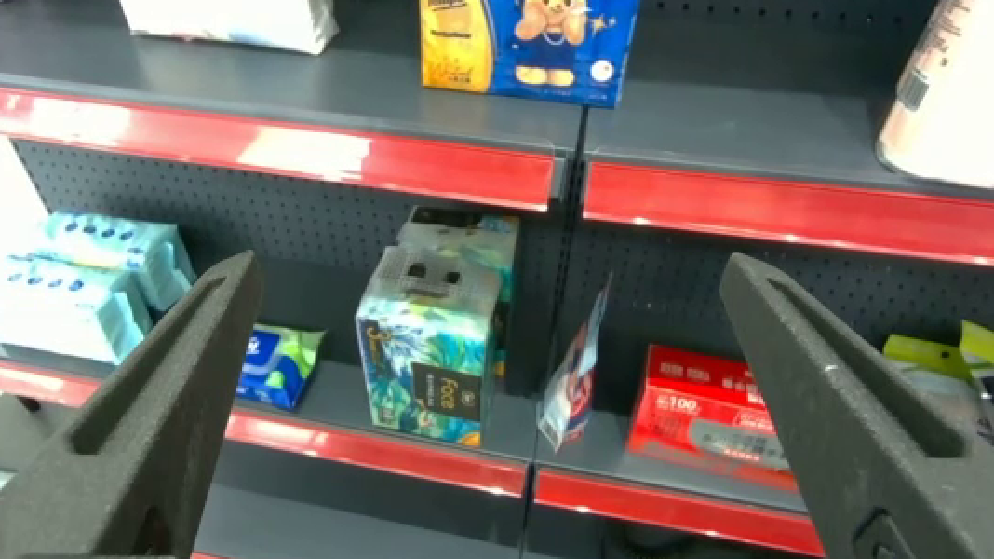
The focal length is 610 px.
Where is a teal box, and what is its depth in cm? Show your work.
Location: (427, 306)
Edges: (357, 335), (491, 354)
Size in pixels = sqrt((491 - 357)**2 + (354 - 335)**2) = 135 px
Real size ~ 13.9 cm
Depth = focal length * real size / size in pixels = 610 * 13.9 / 135 = 62.8 cm
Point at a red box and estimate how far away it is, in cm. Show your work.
Location: (700, 416)
Edges: (708, 465), (730, 361)
Size in pixels = sqrt((730 - 708)**2 + (465 - 361)**2) = 106 px
Real size ~ 12.0 cm
Depth = focal length * real size / size in pixels = 610 * 12.0 / 106 = 69.1 cm
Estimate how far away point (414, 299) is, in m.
0.619
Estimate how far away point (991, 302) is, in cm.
74.3
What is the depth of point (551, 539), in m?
0.989
